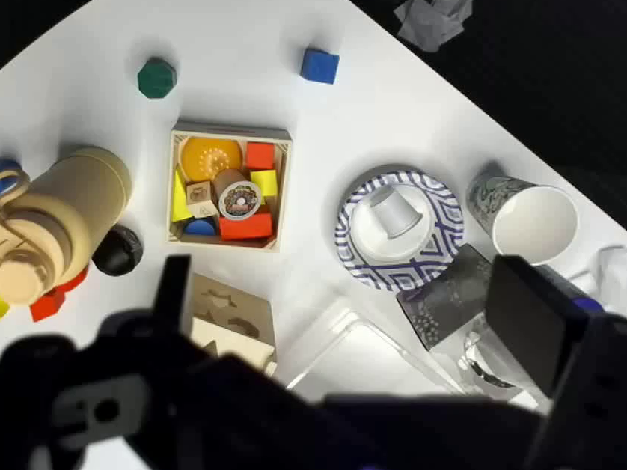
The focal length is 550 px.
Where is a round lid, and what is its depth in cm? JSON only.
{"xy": [19, 277], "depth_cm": 42.4}
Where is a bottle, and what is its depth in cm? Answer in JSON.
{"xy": [43, 224], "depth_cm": 44.3}
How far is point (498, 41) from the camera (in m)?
1.371
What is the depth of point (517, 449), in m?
0.085
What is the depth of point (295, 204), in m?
0.682
